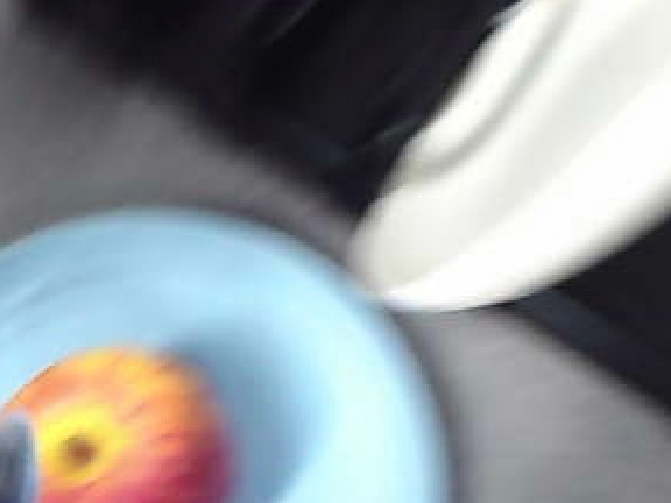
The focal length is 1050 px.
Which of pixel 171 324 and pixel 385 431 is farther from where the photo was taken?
pixel 171 324

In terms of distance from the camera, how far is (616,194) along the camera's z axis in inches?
8.78

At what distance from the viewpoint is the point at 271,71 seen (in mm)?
379

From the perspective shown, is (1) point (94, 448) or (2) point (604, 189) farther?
(1) point (94, 448)

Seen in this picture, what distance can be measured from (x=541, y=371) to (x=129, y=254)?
0.15 metres

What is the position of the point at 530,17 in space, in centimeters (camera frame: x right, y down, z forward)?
(5.0, -6.0, 26.7)

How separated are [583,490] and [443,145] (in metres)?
0.14

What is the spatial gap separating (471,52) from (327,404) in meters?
0.14

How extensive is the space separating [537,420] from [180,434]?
0.433 feet

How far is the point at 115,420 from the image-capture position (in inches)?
11.55

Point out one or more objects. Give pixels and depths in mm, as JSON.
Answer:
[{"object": "apple", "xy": [110, 466], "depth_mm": 289}]

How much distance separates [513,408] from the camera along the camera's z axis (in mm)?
363

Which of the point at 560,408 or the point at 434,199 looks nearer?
the point at 434,199

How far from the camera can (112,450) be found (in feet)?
0.95

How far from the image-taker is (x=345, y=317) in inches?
14.17

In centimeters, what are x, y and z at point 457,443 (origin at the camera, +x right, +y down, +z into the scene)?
(4.2, 6.6, 36.0)

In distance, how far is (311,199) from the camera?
391mm

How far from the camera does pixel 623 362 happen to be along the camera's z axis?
35.6 cm
